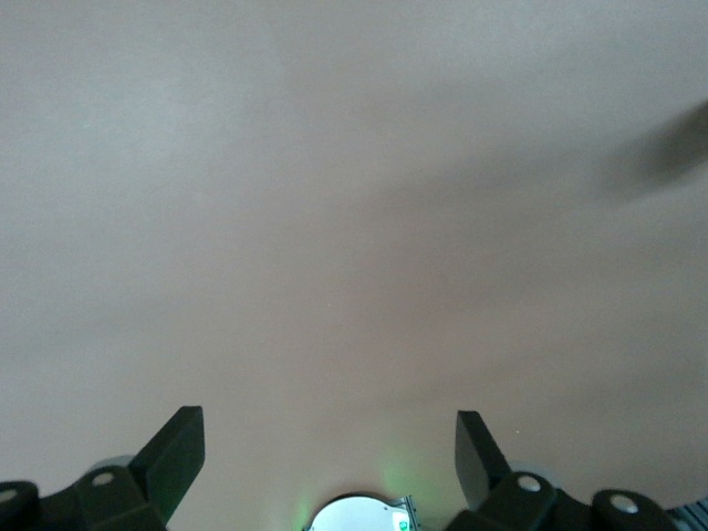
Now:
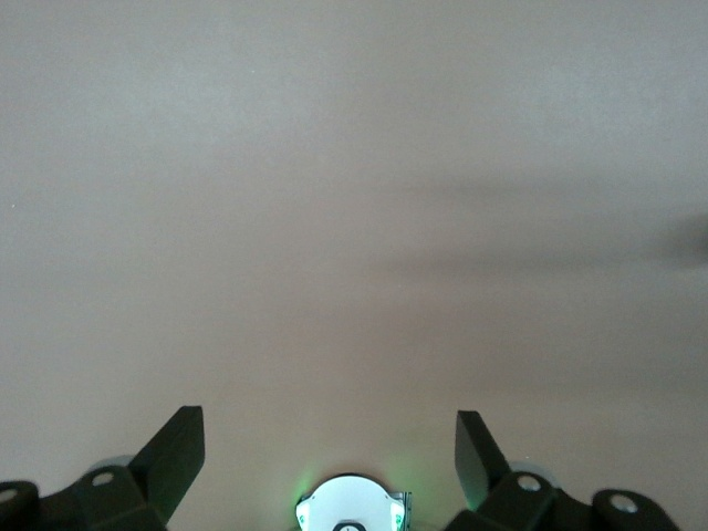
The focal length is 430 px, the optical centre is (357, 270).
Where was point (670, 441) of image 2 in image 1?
[663, 375]
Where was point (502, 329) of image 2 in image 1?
[456, 315]
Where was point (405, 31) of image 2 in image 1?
[243, 30]
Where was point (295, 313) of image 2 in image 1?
[234, 360]
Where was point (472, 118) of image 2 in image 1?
[352, 106]
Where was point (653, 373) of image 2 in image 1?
[627, 315]
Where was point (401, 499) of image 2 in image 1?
[403, 504]
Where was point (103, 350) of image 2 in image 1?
[52, 450]
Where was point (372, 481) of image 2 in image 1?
[371, 498]
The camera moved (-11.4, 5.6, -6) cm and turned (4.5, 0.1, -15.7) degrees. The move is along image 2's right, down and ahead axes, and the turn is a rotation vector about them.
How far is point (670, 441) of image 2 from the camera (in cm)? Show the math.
Same point in image 1: (663, 375)
Lens distortion: small
With the camera's turn undone = (663, 375) rotated by (-4.5, -0.1, 15.7) degrees = (626, 493)
Disparity in y = 493 - 441 = 52 px
Pixels from centre = 493 - 270 = 223 px
Depth = (focal length * move down - pixels from centre * move ahead) / disparity = (430 * 5.6 - 223 * (-6)) / 52 = (2408 - (-1338)) / 52 = 3746 / 52 = 72.0 cm
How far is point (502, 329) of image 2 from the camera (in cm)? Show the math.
Same point in image 1: (456, 315)
Lens distortion: small
With the camera's turn undone = (456, 315) rotated by (-4.5, -0.1, 15.7) degrees = (436, 375)
Disparity in x = 436 - 502 = -66 px
Pixels from centre = 436 - 357 = 79 px
Depth = (focal length * move right - pixels from centre * move ahead) / disparity = (430 * (-11.4) - 79 * (-6)) / (-66) = (-4902 - (-474)) / (-66) = -4428 / (-66) = 67.1 cm
